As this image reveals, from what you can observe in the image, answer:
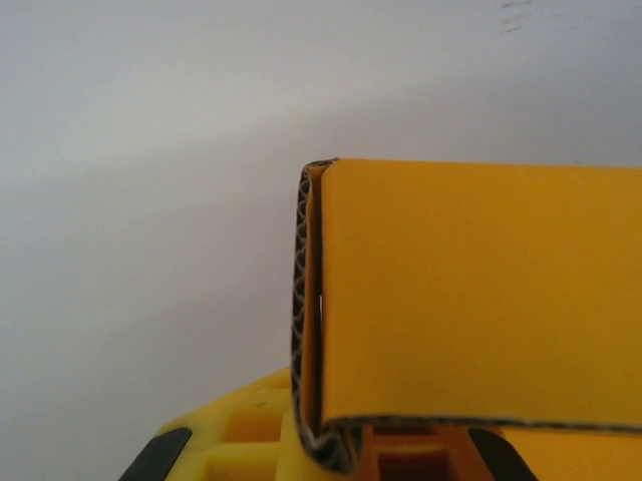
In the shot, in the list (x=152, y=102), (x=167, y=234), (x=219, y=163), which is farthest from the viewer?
(x=152, y=102)

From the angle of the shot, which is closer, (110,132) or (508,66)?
(110,132)

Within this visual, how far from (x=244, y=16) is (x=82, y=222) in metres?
0.170

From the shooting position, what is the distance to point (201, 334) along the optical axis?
5.68 inches

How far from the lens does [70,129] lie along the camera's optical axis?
0.660 feet

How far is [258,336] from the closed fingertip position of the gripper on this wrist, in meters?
0.056

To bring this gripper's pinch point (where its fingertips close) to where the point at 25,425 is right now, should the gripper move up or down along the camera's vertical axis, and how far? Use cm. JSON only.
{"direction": "down", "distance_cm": 2.7}

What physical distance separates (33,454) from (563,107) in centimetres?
27.2

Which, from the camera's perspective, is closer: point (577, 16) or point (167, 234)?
point (167, 234)

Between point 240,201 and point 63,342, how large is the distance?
8.7 cm

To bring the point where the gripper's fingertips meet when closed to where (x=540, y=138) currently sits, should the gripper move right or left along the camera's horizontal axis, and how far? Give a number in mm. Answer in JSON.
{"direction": "right", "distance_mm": 108}

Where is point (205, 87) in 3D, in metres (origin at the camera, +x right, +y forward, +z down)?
(-0.063, 0.217, -0.085)

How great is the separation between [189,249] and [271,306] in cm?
4.4

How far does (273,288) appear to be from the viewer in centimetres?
15.4

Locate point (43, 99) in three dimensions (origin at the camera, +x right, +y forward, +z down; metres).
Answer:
(-0.151, 0.214, -0.077)

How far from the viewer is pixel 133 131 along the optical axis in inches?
7.87

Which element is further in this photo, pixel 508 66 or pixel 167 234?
pixel 508 66

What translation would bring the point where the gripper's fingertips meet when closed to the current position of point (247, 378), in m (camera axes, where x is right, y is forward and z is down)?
(-0.026, 0.043, 0.013)

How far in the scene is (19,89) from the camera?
21.8 centimetres

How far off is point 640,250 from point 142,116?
0.213 meters

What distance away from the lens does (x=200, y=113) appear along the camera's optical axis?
20.6cm

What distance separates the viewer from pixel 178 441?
0.197 feet

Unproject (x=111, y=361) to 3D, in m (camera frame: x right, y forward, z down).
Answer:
(-0.074, 0.139, 0.043)

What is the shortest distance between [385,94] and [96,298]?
17.0 cm

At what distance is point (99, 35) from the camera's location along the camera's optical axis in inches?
9.62

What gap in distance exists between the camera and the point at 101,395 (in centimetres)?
13.4

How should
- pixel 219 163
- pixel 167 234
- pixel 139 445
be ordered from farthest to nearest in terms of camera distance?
pixel 219 163 → pixel 167 234 → pixel 139 445
